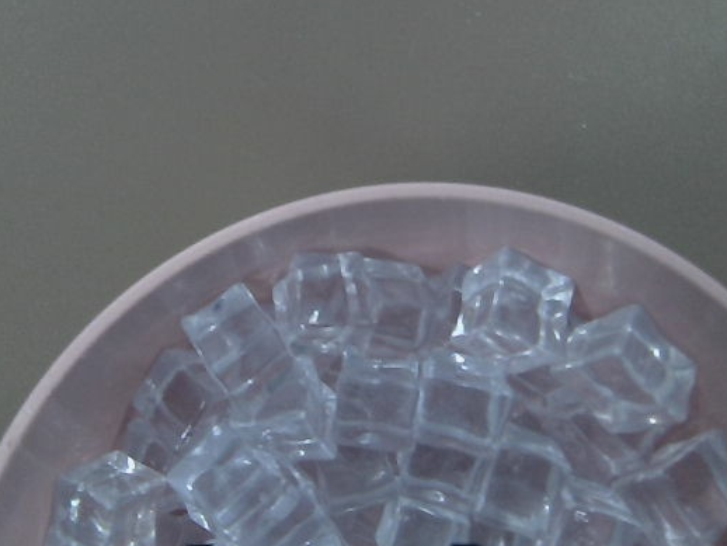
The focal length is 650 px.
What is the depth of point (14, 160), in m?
0.242
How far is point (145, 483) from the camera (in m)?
0.168
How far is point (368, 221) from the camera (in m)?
0.150
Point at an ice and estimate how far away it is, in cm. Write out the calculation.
Pixel: (626, 372)
Endpoints: (583, 326), (678, 421)
Span in the image = sqrt((678 - 583)**2 + (421 - 326)**2) = 134 px
Real span ~ 3.3 cm
Depth = focal length * real span / span in the image = 650 * 3.3 / 134 = 16.0 cm
